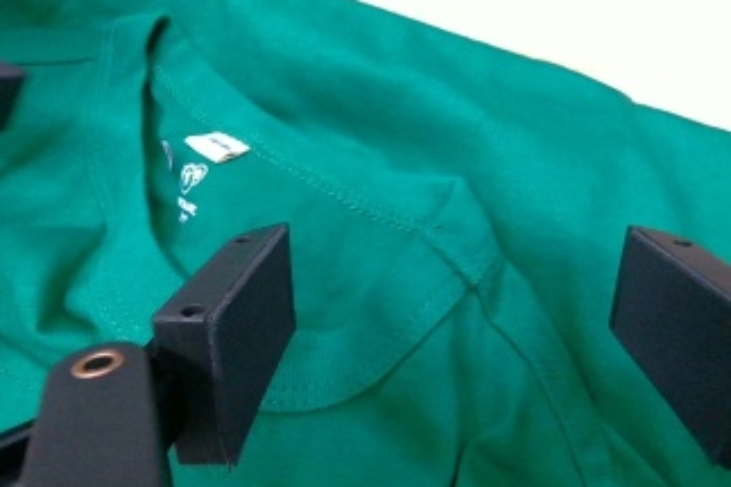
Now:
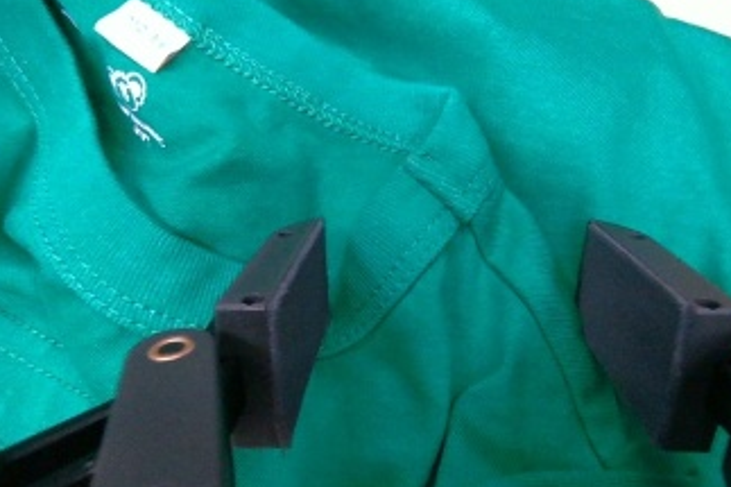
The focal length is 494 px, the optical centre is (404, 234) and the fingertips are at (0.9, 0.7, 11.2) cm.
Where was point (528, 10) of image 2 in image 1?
[514, 106]
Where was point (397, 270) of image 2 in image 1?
[411, 324]
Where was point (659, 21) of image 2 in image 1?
[629, 109]
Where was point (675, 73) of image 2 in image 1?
[644, 154]
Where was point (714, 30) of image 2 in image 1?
[677, 114]
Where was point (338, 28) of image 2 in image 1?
[357, 128]
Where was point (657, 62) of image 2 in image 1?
[627, 145]
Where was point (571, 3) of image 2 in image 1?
[551, 97]
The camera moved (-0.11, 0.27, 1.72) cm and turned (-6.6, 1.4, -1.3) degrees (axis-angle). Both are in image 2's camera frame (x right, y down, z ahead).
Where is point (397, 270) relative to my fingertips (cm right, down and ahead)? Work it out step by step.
Same point in image 1: (411, 324)
Lens distortion: small
With the camera's turn undone = (411, 324) rotated by (6.6, -1.4, 1.3) degrees = (398, 266)
Shift in y = 266 - 270 = -4 px, too small to triangulate
Depth by eye: about 8.7 cm
Right of the camera = (x - centre x) * depth / focal length = (397 - 404) * 8.7 / 494 = -0.1 cm
Down from the camera = (y - centre y) * depth / focal length = (270 - 234) * 8.7 / 494 = 0.6 cm
Offset = (right, down, depth) - fingertips = (-0.1, 0.6, 8.7) - (0.9, 0.7, 11.2) = (-1.0, -0.1, -2.5) cm
Between the fingers? yes
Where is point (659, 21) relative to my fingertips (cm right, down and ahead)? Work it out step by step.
Same point in image 1: (629, 109)
Lens distortion: small
With the camera's turn undone = (629, 109) rotated by (6.6, -1.4, 1.3) degrees = (626, 53)
Shift in x = 626 - 659 = -33 px
Pixels from centre = 626 - 404 = 222 px
Depth = (focal length * move right - pixels from centre * move ahead) / shift = (494 * (-0.11) - 222 * 1.72) / (-33) = (-54.34 - 381.84) / (-33) = -436.18 / (-33) = 13.2 cm
Right of the camera = (x - centre x) * depth / focal length = (659 - 404) * 13.2 / 494 = 6.8 cm
Down from the camera = (y - centre y) * depth / focal length = (21 - 234) * 13.2 / 494 = -5.7 cm
Offset = (right, down, depth) - fingertips = (6.8, -5.7, 13.2) - (0.9, 0.7, 11.2) = (5.9, -6.4, 2.0) cm
Between the fingers? no
